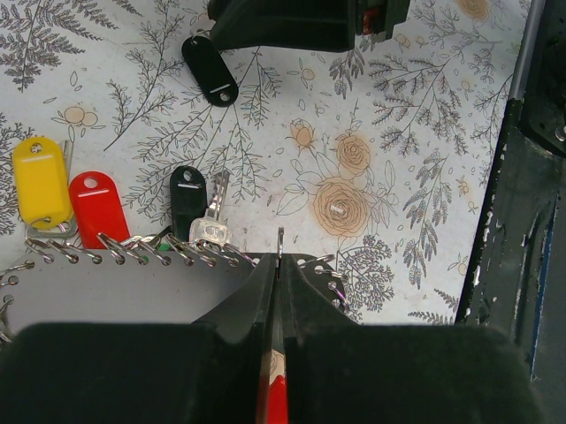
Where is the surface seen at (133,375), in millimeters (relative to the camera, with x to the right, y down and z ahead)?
(-14, 14, 31)

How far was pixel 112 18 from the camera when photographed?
0.669 ft

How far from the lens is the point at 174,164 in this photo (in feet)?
0.644

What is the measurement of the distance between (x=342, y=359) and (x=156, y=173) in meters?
0.181

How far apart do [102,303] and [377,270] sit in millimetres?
158

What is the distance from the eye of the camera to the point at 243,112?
0.714 ft

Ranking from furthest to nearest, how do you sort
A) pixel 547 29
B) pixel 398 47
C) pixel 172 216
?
1. pixel 547 29
2. pixel 398 47
3. pixel 172 216

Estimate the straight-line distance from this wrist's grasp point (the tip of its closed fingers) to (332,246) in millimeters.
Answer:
75

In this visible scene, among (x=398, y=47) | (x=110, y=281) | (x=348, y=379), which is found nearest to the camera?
(x=348, y=379)

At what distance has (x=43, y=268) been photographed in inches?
5.98

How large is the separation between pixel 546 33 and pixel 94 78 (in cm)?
40.2

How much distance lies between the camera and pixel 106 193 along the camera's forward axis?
177mm

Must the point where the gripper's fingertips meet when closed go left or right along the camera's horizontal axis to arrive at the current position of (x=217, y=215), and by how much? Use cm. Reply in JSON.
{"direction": "left", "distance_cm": 3.4}

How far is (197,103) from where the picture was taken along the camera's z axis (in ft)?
0.686

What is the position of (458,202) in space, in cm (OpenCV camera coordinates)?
(13.1, -1.1, 25.8)

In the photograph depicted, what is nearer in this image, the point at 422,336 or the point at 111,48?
the point at 422,336

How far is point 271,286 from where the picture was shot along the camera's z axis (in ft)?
0.353

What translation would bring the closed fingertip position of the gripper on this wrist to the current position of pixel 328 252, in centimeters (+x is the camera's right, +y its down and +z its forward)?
(3.1, 0.4, 6.5)

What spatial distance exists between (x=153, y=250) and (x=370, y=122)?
174 millimetres

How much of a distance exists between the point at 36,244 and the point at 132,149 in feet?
0.220

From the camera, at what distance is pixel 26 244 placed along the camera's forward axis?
16.3cm

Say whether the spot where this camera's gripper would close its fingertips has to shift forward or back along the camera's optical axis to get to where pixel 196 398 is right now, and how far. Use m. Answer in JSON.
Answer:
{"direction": "back", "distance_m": 0.117}

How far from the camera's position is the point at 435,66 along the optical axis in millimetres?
284

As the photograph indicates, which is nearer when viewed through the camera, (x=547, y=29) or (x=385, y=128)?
(x=385, y=128)

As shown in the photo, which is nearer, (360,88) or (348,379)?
(348,379)

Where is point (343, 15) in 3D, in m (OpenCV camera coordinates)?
(0.029, -0.100, 0.169)

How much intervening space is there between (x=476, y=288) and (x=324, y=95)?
17.5cm
